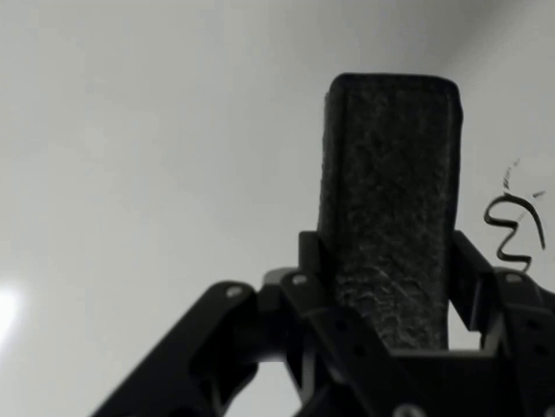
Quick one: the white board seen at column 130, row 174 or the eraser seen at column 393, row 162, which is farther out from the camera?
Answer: The white board is the farther one.
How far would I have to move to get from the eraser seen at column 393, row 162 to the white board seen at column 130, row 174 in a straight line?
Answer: Somewhere around 0.224 m.
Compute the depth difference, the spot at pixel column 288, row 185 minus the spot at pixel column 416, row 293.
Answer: It's 0.173 m deeper.
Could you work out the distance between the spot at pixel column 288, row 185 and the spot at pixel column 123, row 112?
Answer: 0.127 m
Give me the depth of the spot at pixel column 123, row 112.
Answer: 0.302 m.
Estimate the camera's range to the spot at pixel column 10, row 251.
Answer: About 0.329 m from the camera.
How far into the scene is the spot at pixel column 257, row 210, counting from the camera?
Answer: 0.324 m from the camera.
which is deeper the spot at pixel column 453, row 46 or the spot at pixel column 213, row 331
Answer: The spot at pixel column 453, row 46.
